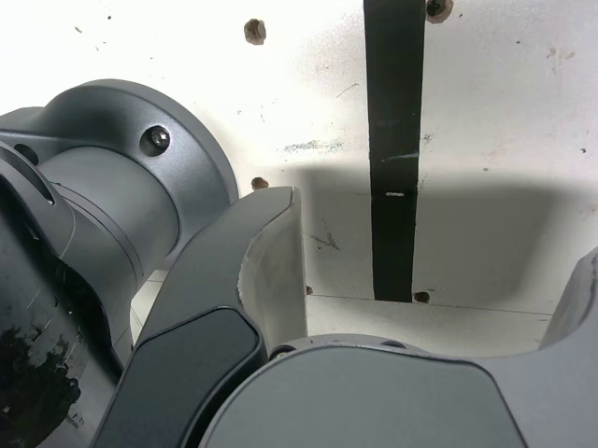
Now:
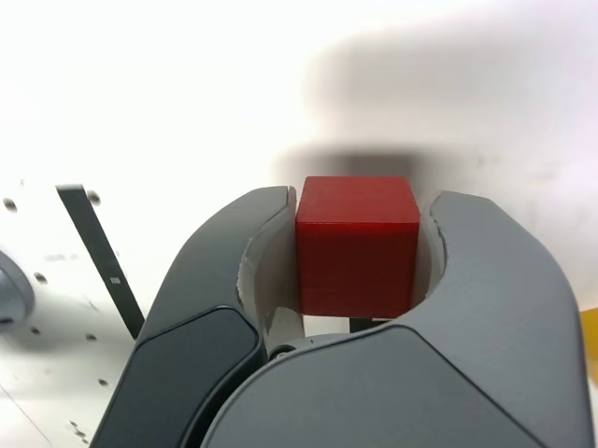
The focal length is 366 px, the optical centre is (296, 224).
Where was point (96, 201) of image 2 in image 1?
[437, 12]
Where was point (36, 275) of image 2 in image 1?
[255, 181]
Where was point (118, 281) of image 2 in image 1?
[399, 195]
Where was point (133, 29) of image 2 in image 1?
out of view
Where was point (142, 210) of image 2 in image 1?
[539, 33]
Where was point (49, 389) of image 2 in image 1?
hidden
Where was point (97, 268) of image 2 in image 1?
[371, 168]
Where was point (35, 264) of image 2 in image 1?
[260, 159]
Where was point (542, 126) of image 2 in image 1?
out of view
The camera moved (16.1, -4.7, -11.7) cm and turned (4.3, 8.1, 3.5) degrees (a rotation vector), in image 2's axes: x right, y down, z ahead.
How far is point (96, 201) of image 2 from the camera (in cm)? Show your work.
In image 1: (437, 12)
Lens distortion: small
Corrected for the turn = (437, 12) rotated by (-4.3, -8.1, -3.5) degrees = (365, 49)
Parallax in x = 365 - 96 = 269 px
Pixels from centre = 365 - 296 = 69 px
Depth = (focal length * move right - pixels from centre * move ahead) / parallax = (366 * 16.1 - 69 * (-11.7)) / 269 = (5892.6 - (-807.3)) / 269 = 6699.9 / 269 = 24.9 cm
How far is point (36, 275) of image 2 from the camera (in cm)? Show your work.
In image 1: (255, 181)
Lens distortion: small
Corrected for the turn = (255, 181) rotated by (-4.3, -8.1, -3.5) degrees = (200, 212)
Parallax in x = 200 - 36 = 164 px
Pixels from centre = 200 - 296 = -96 px
Depth = (focal length * move right - pixels from centre * move ahead) / parallax = (366 * 16.1 - (-96) * (-11.7)) / 164 = (5892.6 - 1123.2) / 164 = 4769.4 / 164 = 29.1 cm
